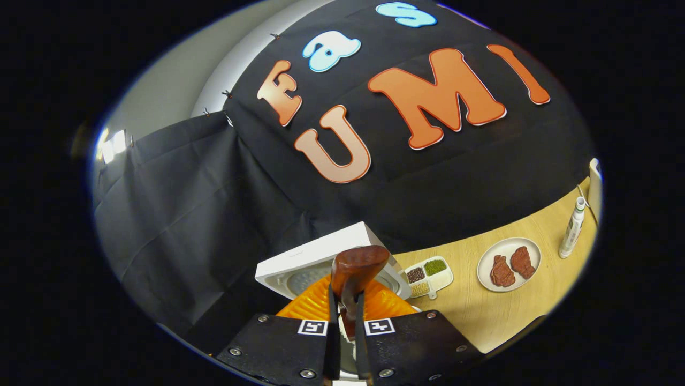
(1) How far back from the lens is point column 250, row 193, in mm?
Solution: Around 836 mm
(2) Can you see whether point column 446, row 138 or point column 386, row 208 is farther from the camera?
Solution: Point column 386, row 208
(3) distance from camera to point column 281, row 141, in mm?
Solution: Around 746 mm
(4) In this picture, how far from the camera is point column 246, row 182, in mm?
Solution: Around 837 mm
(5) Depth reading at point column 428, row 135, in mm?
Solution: Around 454 mm
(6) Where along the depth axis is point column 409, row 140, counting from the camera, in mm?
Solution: Around 495 mm
